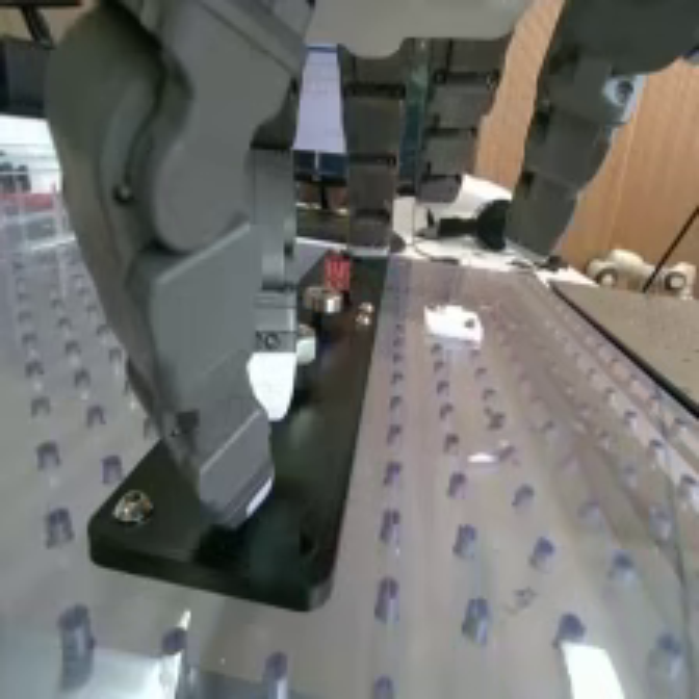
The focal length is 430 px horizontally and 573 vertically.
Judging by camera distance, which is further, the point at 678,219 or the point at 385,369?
the point at 678,219

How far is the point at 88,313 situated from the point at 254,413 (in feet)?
0.731

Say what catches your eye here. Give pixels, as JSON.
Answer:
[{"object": "metallic ring", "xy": [326, 298]}]

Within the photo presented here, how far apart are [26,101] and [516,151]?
7.425 feet

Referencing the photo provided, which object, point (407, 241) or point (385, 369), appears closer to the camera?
point (385, 369)

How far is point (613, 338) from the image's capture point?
13.63 inches

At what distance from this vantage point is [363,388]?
20.0 centimetres

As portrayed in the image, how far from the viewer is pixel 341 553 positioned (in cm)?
12.9

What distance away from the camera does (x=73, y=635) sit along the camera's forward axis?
0.097 meters

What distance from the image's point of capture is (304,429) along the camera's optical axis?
0.550ft

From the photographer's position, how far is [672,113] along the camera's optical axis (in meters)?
2.441

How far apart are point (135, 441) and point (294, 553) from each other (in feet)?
0.276

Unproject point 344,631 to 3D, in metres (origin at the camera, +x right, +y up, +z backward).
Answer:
(-0.002, -0.054, -0.108)

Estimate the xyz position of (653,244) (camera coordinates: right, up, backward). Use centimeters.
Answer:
(183.4, 47.5, -259.3)

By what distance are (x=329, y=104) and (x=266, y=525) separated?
112.3cm

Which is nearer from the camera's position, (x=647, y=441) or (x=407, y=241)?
(x=647, y=441)

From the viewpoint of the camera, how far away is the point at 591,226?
2.534 metres

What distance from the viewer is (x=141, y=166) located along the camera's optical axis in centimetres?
5.7
